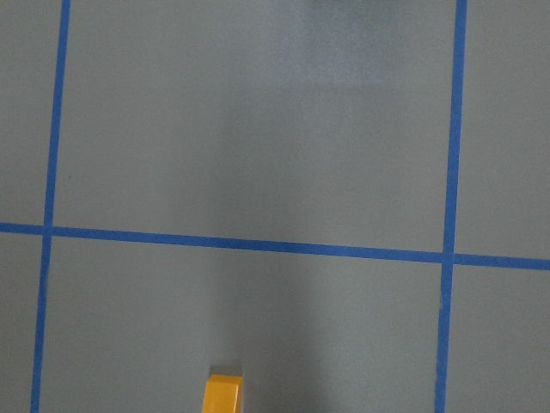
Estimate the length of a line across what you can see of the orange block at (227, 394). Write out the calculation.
Actual size ≈ 3.3 cm
Edge pixels: (205, 393), (241, 395)
Apparent size = √((241 − 205)² + (395 − 393)²) = 36 px
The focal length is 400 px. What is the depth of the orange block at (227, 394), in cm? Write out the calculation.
Distance from the camera = focal length × actual size ÷ apparent size = 400 × 3.3 ÷ 36 = 36.7 cm
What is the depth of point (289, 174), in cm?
38.6
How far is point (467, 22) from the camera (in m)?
0.37
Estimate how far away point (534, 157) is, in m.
0.36
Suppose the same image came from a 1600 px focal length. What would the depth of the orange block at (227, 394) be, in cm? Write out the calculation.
Distance from the camera = focal length × actual size ÷ apparent size = 1600 × 3.3 ÷ 36 = 146.7 cm
